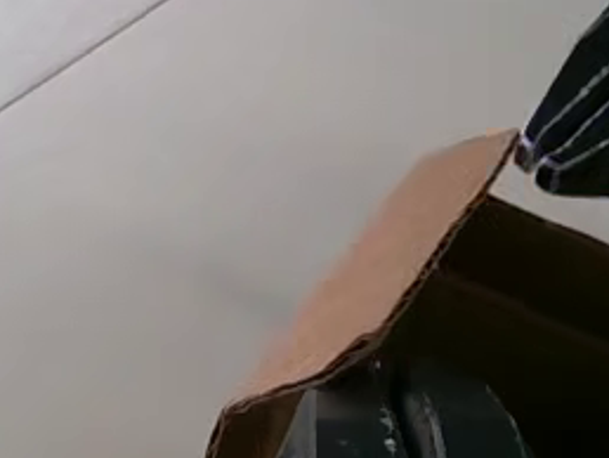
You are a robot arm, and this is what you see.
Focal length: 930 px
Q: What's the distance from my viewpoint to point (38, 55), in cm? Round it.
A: 34 centimeters.
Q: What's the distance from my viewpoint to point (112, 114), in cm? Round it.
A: 32 centimeters.
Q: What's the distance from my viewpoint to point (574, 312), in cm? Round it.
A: 17 centimeters.
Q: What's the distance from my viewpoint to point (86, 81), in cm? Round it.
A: 33 centimeters.
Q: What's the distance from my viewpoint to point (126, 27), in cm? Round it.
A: 36 centimeters.
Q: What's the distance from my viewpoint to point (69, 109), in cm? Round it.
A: 32 centimeters.
